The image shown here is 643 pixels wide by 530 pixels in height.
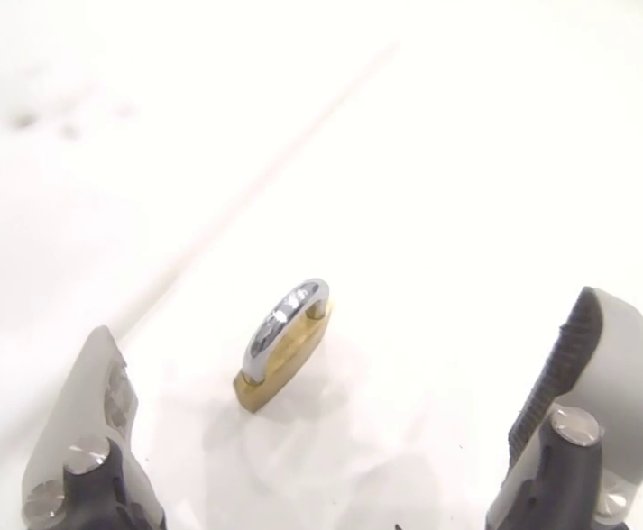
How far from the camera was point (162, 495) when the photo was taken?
152 millimetres

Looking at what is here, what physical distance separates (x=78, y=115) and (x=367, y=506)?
22.7cm

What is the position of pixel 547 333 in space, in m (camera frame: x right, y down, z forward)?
(0.107, 0.032, 0.197)

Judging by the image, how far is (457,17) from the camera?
30.1cm

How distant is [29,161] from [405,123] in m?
0.190

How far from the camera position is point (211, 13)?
0.274 meters

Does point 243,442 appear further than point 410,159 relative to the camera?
No

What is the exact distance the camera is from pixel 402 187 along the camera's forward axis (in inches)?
8.99

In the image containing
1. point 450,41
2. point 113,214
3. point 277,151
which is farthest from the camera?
point 450,41

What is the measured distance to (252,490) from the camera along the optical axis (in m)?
0.155

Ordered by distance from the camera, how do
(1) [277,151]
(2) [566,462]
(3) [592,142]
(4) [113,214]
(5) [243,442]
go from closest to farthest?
1. (2) [566,462]
2. (5) [243,442]
3. (4) [113,214]
4. (1) [277,151]
5. (3) [592,142]

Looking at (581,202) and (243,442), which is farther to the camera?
(581,202)

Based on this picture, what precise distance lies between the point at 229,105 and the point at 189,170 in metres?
0.048

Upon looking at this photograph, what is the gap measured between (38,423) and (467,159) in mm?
236

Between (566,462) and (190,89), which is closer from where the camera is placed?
(566,462)

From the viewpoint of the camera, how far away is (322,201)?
0.219 metres

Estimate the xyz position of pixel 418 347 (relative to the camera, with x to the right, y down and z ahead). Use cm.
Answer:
(4.3, 3.6, 18.8)

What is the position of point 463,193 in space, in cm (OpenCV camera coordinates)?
(7.5, -3.8, 23.1)

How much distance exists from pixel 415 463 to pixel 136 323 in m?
0.127

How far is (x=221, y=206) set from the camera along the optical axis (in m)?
0.210

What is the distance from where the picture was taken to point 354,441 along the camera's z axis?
6.58 inches

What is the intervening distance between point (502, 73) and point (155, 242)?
0.234 metres

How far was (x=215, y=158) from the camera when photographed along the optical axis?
0.731 ft
